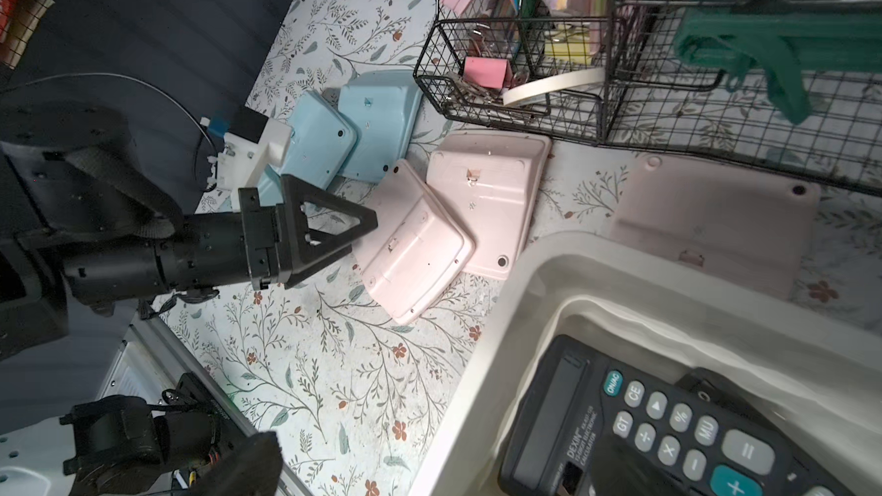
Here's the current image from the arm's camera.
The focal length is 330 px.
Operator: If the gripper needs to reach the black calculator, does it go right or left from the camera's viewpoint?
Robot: right
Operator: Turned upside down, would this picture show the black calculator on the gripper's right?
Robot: no
